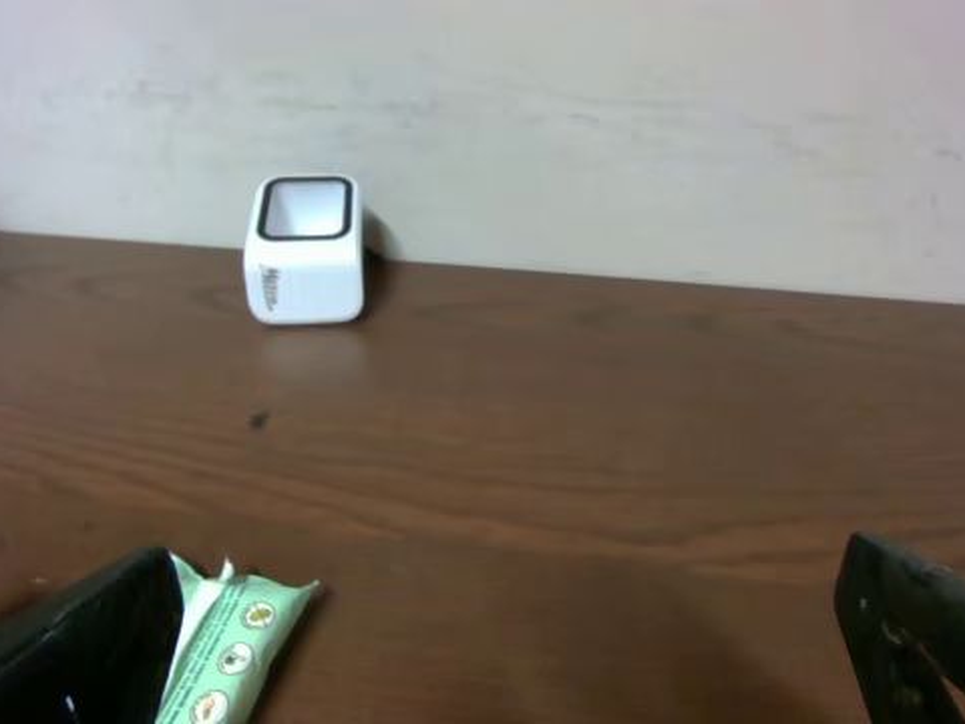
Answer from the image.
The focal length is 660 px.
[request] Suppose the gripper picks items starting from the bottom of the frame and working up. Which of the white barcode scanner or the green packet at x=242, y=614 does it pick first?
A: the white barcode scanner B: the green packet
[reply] B
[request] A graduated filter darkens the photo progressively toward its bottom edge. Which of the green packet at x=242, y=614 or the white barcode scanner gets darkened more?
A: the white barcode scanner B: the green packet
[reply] B
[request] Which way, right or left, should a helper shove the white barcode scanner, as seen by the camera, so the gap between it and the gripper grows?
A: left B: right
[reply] A
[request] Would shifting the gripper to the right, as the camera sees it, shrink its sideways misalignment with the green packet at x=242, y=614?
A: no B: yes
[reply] A
